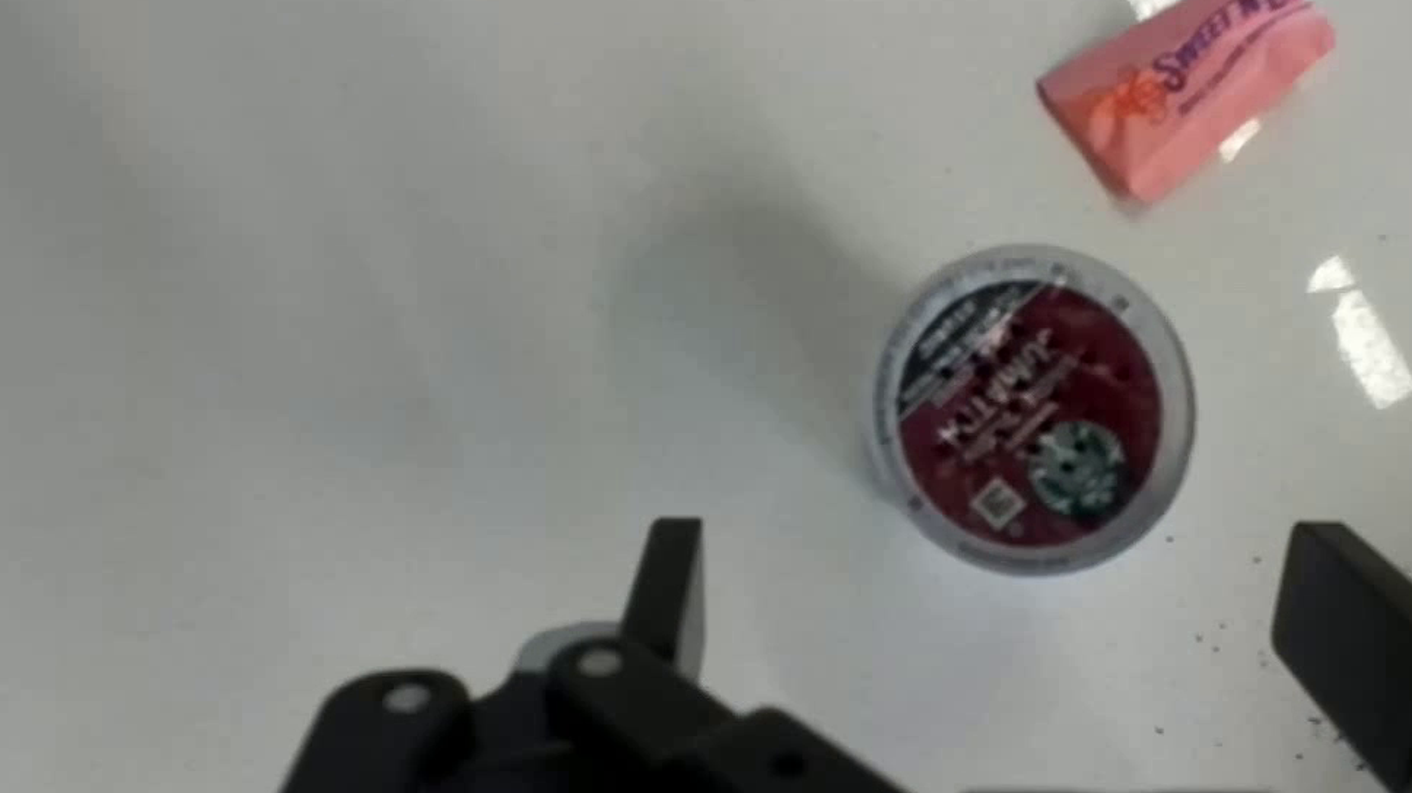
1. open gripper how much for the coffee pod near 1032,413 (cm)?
Around 4.9 centimetres across.
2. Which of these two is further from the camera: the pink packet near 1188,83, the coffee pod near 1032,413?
It would be the pink packet.
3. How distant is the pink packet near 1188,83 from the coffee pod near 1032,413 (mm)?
Somewhere around 88 millimetres.
